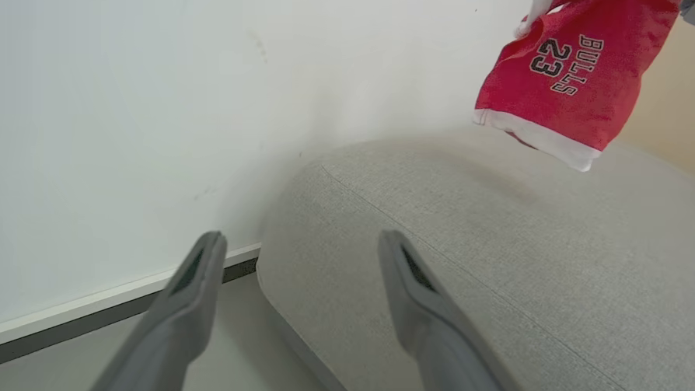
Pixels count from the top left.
What depth would a depth sensor at the camera report for the red jersey @ (564, 71)?
A. 309 mm
B. 443 mm
B
What distance is the point at (258, 304) from the camera at?
A. 681 mm
B. 1372 mm
A
quick check: the point at (563, 364) or the point at (332, 358) closer to cam?
A. the point at (563, 364)
B. the point at (332, 358)
A
